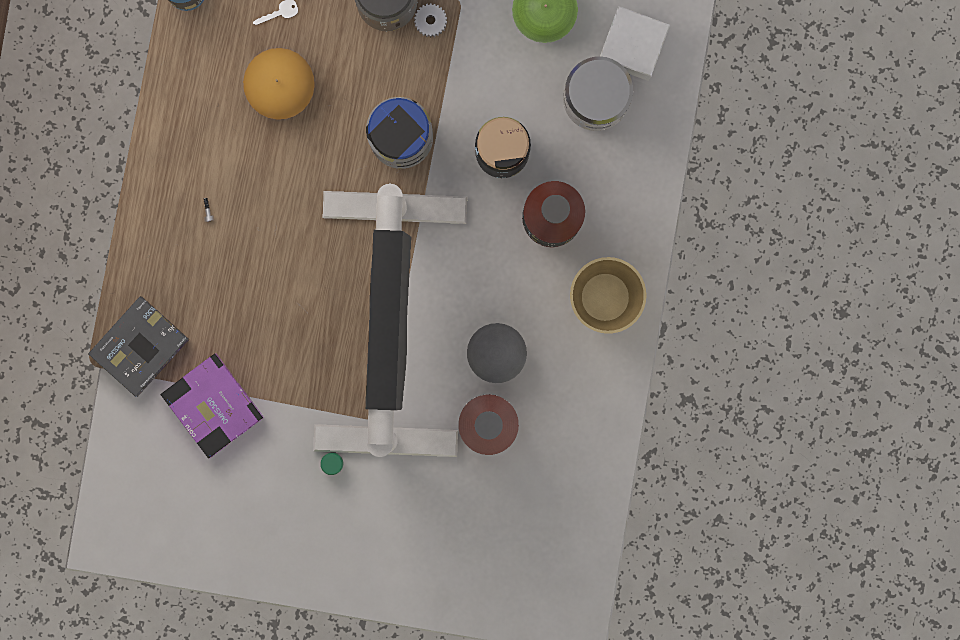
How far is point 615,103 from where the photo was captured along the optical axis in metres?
3.857

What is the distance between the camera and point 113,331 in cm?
393.4

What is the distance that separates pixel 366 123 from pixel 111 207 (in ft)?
3.249

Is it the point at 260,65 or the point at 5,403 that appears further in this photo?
the point at 5,403

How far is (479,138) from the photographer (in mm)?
3829

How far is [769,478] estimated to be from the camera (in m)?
4.872

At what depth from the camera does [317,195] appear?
3965mm

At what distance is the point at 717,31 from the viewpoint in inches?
192.25

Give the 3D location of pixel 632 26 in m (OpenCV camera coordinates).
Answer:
(0.168, -0.323, 3.908)

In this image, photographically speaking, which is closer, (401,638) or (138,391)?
(138,391)

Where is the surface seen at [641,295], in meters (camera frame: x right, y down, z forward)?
(0.176, -0.027, 3.883)

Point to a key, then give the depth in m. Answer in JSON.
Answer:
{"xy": [282, 11], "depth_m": 3.965}

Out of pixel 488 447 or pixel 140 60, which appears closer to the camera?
pixel 488 447

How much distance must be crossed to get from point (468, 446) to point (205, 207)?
41.1 centimetres

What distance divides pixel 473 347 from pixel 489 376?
3.6 centimetres

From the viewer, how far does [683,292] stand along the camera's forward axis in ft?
16.000

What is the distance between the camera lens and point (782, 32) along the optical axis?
4.883 meters

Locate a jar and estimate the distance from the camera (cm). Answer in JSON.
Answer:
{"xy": [502, 147], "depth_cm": 382.8}

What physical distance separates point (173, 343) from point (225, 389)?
0.252 feet
